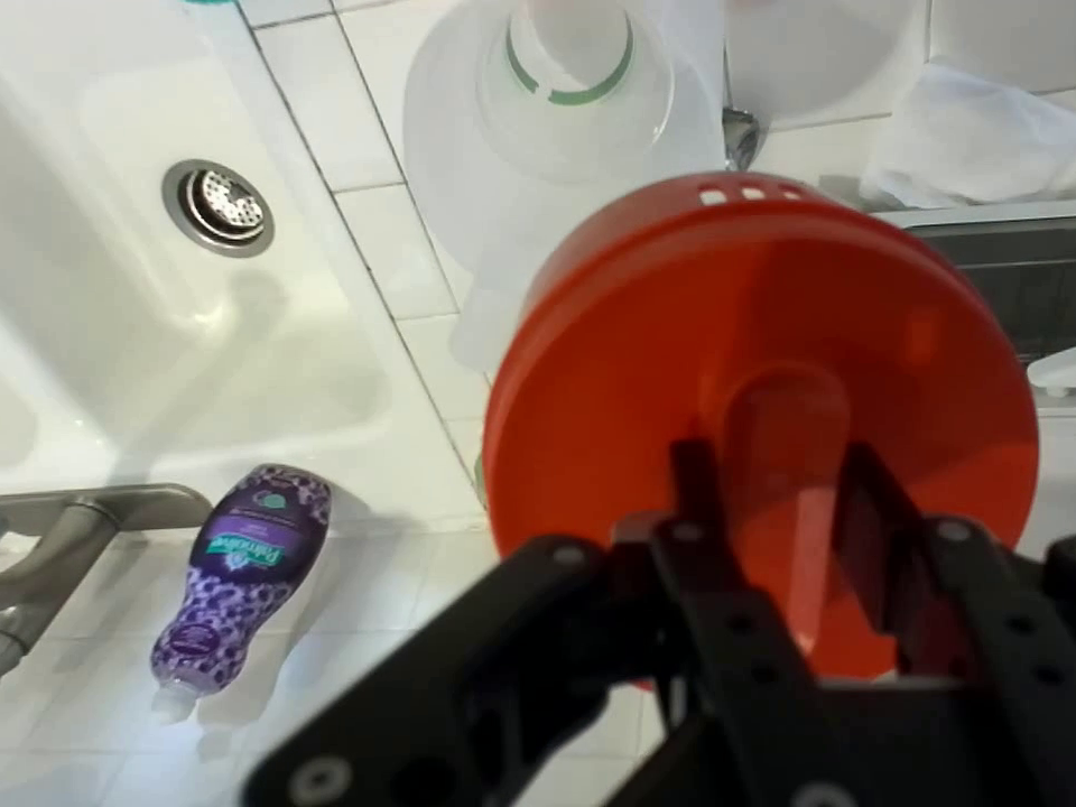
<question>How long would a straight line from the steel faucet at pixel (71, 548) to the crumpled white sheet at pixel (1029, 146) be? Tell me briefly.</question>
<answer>About 90.2 cm.</answer>
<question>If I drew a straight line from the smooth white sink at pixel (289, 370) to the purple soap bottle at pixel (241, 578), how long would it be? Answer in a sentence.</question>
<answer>The distance is about 25.1 cm.</answer>
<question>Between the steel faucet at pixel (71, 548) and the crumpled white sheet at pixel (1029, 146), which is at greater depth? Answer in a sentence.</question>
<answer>The steel faucet is further.</answer>
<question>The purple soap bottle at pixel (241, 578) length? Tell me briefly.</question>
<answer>22.6 cm.</answer>
